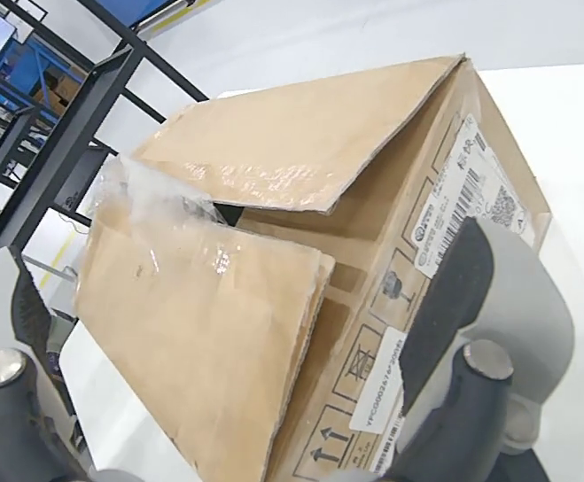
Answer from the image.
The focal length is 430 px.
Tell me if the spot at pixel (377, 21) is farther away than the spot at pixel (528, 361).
yep
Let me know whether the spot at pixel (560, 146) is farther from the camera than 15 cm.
yep
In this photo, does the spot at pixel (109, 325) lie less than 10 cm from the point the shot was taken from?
nope
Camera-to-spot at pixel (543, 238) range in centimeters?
31.1
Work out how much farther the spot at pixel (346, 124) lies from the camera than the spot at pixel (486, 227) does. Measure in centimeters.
13.5
